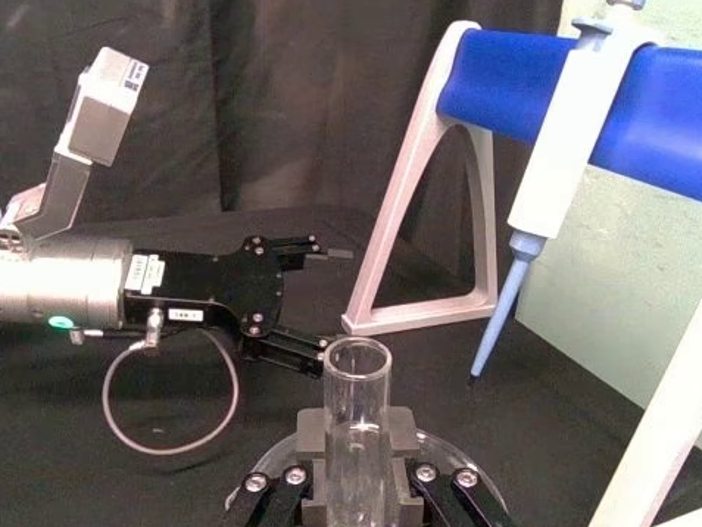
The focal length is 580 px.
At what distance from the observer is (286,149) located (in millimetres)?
820

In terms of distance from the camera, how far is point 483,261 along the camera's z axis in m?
0.575

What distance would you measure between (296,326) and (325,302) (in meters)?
0.054

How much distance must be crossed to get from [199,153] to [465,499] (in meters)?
0.689

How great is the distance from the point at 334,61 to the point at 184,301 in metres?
0.539

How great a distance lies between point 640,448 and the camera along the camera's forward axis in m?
0.289

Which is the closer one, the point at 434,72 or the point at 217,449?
the point at 217,449

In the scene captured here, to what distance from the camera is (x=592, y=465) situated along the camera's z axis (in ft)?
1.378

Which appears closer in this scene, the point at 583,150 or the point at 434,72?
the point at 583,150

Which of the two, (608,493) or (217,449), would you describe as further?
(217,449)

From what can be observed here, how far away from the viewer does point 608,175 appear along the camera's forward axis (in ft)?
2.689

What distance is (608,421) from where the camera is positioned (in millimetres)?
464

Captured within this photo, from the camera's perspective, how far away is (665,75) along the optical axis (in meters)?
0.305

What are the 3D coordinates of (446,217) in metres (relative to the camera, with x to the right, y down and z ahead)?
(0.150, -0.074, 0.930)

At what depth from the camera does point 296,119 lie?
806mm

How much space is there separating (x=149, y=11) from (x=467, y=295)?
48.9 cm

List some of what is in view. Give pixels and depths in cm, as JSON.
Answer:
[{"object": "test tube", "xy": [358, 434], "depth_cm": 14.0}]

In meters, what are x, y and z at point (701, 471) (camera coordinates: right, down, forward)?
(0.240, 0.143, 0.418)
